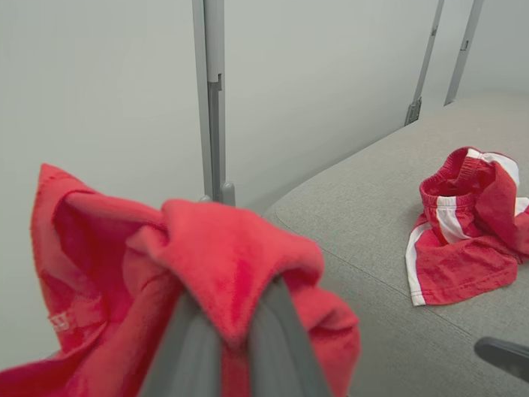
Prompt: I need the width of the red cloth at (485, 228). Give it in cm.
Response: 17.0 centimetres

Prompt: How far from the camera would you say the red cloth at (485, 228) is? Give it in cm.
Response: 46.5 centimetres

